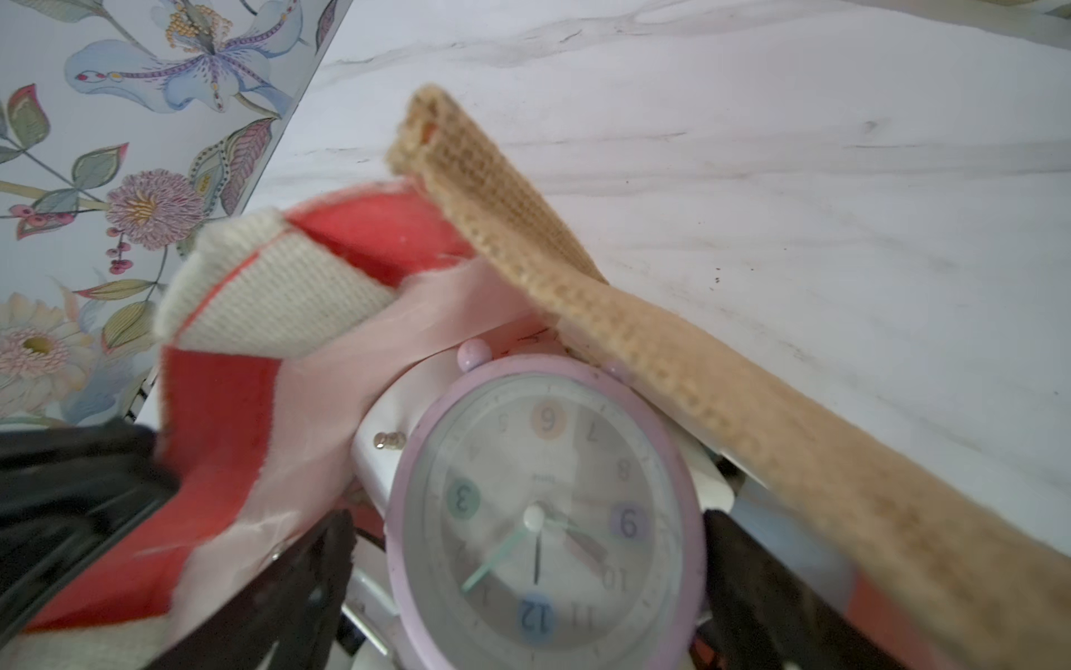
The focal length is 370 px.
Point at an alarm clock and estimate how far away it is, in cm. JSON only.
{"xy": [541, 561], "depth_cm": 9.0}
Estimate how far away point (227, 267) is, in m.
0.066
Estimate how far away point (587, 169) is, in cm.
30.2
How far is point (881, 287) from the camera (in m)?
0.237
